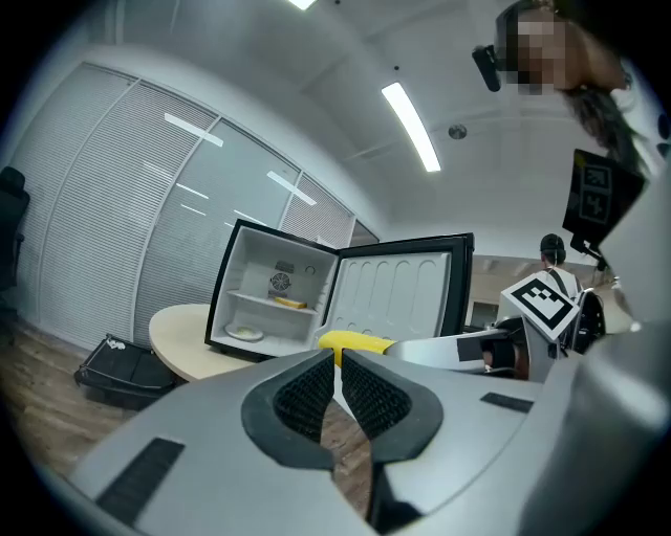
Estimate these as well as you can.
estimated 3D distance, pixel (311, 290) to pixel (355, 255) (metres) = 0.346
pixel (452, 313) to pixel (261, 165) dist (metres) = 1.928
real distance pixel (260, 365) to pixel (199, 218) (metres) = 1.591
pixel (260, 365) depth value (metres) = 0.075
measured depth of pixel (199, 218) (metres) = 1.073
farther from viewpoint pixel (261, 165) vs pixel (353, 310) = pixel (261, 165)
depth excess of pixel (311, 290) over pixel (355, 255) (metres) = 0.257
